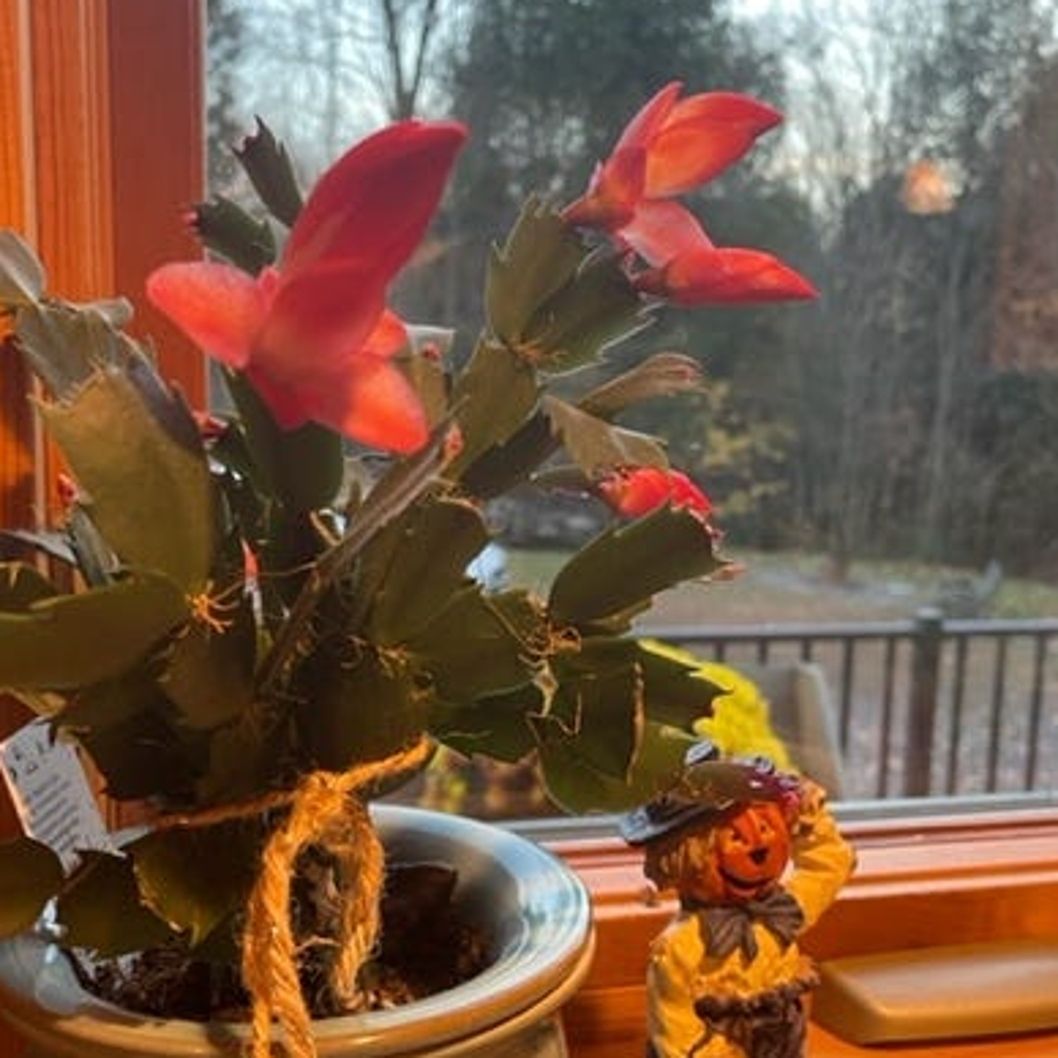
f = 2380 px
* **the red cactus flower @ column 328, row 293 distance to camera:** 19.3 inches
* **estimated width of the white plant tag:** 0.8 inches
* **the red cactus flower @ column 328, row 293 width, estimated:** 2.6 inches
